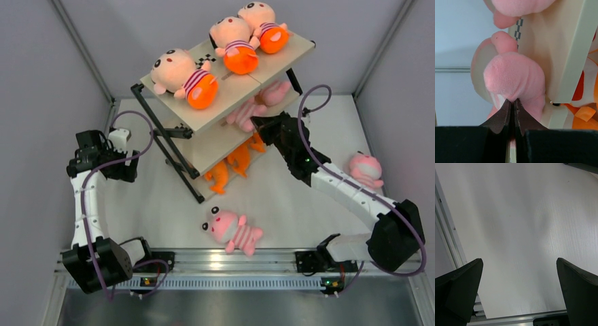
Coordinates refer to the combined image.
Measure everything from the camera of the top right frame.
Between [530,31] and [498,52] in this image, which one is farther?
[530,31]

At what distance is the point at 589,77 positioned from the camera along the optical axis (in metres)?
0.260

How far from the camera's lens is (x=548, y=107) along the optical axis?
0.162 meters

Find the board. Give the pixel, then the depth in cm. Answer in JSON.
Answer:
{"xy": [571, 44], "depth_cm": 12.4}

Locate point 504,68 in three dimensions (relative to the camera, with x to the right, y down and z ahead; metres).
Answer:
(-0.011, -0.012, 0.129)

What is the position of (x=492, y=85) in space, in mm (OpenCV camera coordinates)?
(-23, 4, 127)

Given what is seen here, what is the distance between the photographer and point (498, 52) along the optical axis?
166 millimetres

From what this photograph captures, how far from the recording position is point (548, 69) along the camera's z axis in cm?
15.9

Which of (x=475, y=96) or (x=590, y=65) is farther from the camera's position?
(x=475, y=96)

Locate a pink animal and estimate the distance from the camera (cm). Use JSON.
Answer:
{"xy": [513, 77], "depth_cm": 13.2}

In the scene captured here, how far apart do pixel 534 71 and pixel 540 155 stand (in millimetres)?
120

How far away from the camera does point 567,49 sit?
0.128 metres

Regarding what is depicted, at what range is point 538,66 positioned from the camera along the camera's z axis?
0.152 metres

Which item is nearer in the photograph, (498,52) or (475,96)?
(498,52)

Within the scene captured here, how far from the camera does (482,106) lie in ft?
2.617

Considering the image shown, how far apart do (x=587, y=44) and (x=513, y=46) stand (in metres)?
0.082

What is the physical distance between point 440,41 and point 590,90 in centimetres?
62.9

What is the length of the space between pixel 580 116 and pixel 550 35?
0.728 feet

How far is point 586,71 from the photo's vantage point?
0.268m
